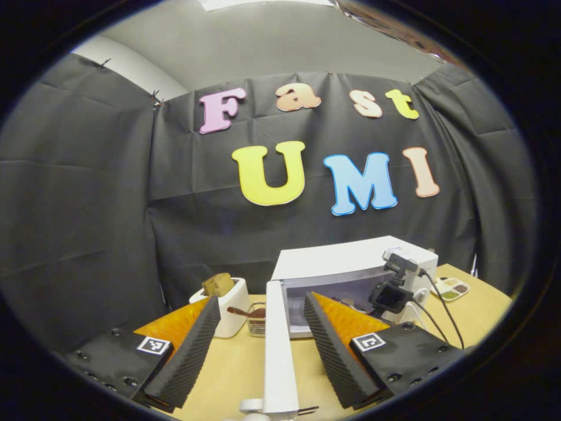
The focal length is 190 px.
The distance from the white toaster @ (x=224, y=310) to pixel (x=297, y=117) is 40.0 inches.
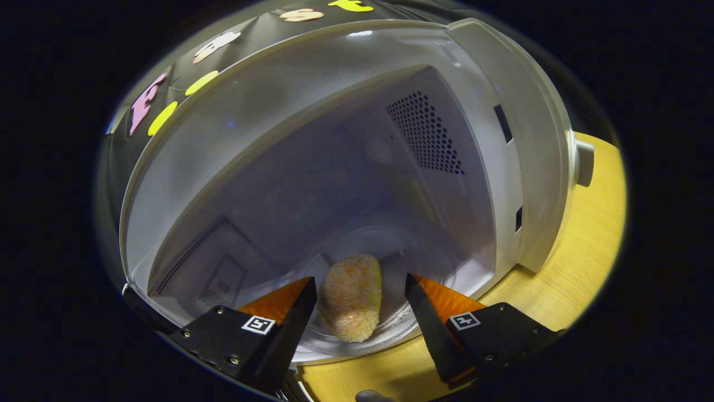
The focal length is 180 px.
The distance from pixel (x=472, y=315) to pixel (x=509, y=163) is 3.6 inches.
